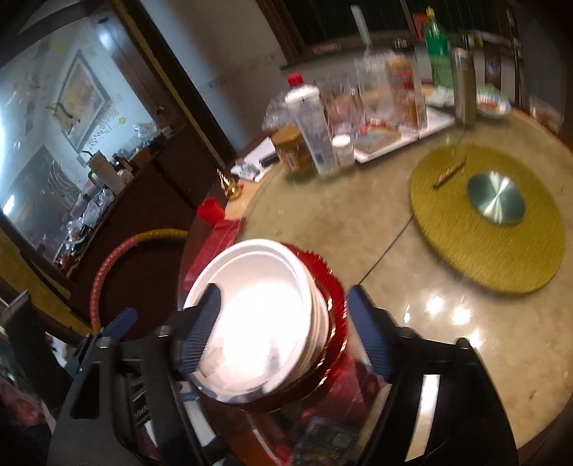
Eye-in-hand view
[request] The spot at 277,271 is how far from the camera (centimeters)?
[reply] 21 centimeters
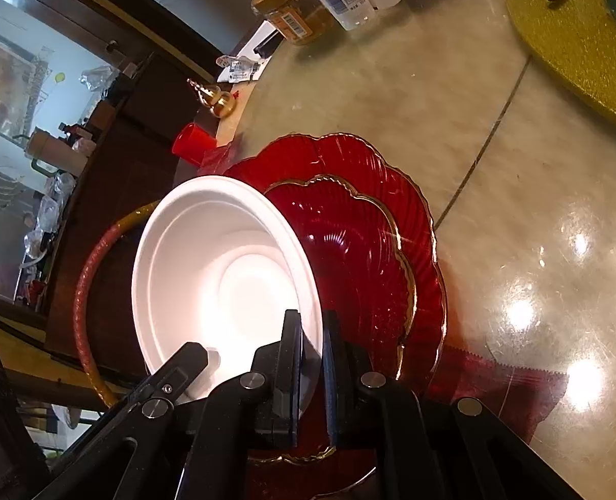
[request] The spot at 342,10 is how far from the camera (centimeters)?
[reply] 26 centimeters
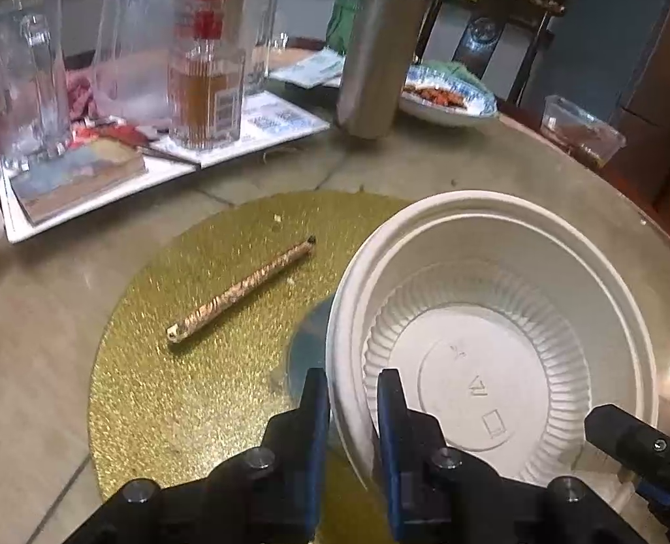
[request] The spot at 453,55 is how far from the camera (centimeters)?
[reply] 124 centimeters
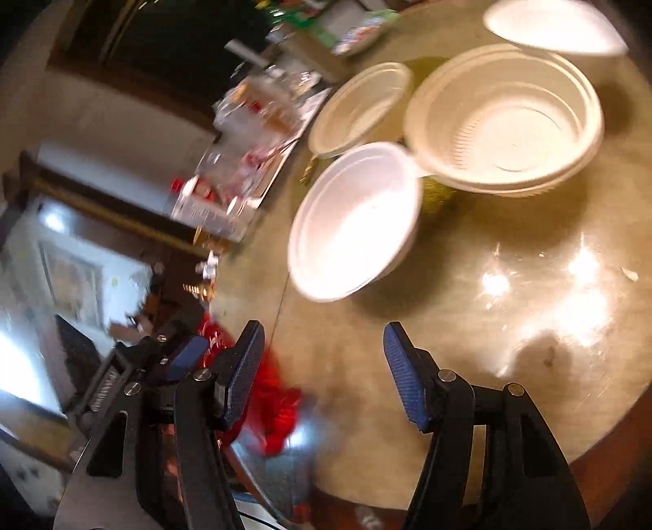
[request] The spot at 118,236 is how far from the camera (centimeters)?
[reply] 124 centimeters
